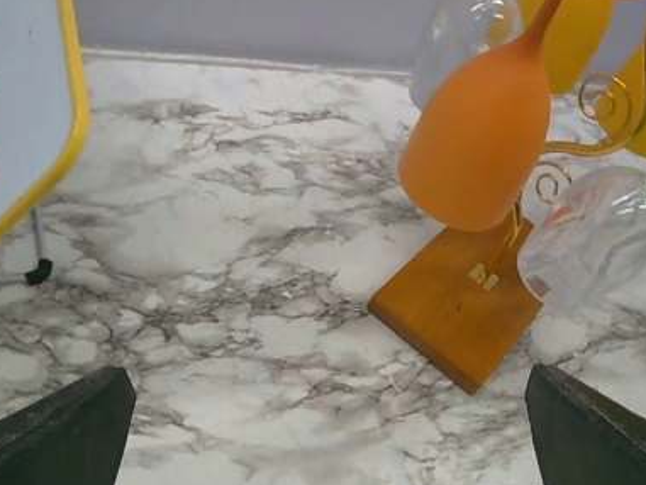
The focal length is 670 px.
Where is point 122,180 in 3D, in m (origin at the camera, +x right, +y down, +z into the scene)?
(-0.178, -0.054, 0.611)

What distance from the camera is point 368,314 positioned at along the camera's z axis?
58.2 centimetres

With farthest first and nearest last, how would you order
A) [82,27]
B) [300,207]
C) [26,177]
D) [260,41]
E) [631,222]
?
1. [260,41]
2. [82,27]
3. [300,207]
4. [631,222]
5. [26,177]

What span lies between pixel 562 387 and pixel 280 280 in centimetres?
46.7

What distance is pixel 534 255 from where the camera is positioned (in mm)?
423

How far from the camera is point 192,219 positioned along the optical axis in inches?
23.70

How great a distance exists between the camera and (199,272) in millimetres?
568

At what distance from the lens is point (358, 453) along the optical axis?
1.629 ft

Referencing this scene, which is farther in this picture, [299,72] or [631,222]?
[299,72]

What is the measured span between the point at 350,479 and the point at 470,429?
4.55 inches

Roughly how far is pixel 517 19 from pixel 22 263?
1.335 ft

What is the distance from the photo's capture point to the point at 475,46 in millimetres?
442

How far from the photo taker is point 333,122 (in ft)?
2.42

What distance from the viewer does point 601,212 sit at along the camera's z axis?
0.38 metres

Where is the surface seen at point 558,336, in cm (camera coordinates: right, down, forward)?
(22.6, 9.0, 62.1)

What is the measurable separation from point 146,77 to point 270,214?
0.21 meters

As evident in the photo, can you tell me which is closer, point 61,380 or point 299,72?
point 61,380

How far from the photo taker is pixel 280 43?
0.77m

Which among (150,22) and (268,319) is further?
(150,22)

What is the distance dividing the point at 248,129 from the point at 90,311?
264mm

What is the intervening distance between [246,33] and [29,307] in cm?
39.4

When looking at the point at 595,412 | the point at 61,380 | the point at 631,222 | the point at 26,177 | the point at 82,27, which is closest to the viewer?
the point at 595,412

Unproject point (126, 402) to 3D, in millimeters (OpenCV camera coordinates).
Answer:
(-44, 36, 147)
